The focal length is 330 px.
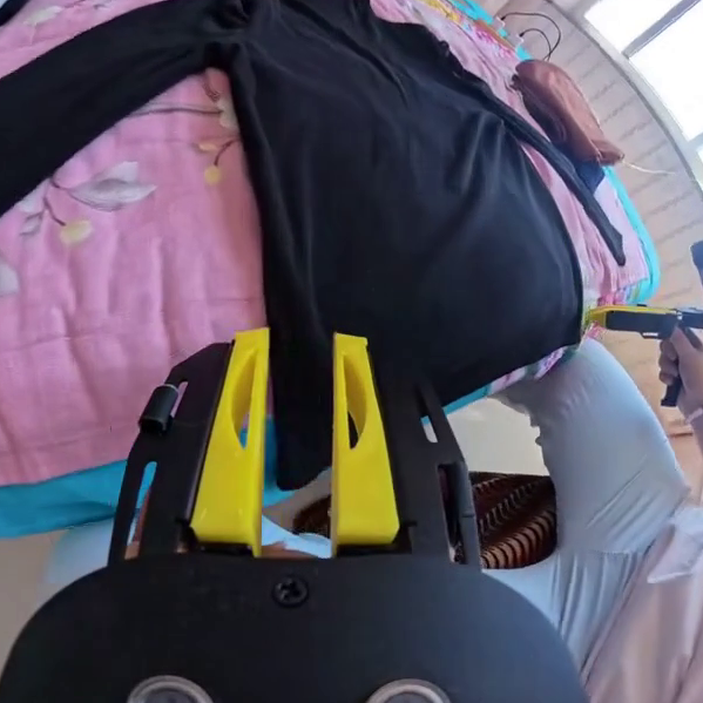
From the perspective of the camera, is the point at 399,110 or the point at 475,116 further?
the point at 475,116

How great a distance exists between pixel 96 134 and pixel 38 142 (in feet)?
0.141

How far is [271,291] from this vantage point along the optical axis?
7.77 inches

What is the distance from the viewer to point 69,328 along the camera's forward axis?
13.4 centimetres

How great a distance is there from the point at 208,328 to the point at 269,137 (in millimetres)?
157

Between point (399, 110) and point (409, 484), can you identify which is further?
point (399, 110)

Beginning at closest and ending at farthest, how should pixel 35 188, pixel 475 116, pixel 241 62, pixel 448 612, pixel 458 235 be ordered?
pixel 448 612 < pixel 35 188 < pixel 241 62 < pixel 458 235 < pixel 475 116

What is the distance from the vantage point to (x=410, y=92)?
34.0cm

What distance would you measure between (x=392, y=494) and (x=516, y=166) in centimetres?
49.7

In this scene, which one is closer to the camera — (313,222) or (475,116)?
(313,222)

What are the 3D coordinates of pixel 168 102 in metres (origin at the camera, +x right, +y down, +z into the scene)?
(-0.134, -0.191, 0.181)

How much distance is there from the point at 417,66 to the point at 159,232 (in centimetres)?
47.0

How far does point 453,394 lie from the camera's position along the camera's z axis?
0.311 meters

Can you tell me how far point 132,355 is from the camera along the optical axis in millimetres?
153

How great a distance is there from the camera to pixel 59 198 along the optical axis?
13.6cm

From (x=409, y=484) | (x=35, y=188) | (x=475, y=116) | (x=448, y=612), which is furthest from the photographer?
(x=475, y=116)

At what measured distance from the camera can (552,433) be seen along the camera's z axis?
49.2cm

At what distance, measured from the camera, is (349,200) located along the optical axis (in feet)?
0.799

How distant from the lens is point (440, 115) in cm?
35.0

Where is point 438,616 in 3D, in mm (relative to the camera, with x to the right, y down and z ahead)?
(17, 45, 46)

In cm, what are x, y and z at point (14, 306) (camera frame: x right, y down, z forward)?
(-18.0, -2.2, 11.6)

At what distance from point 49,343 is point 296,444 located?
0.526ft

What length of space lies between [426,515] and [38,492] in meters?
0.214
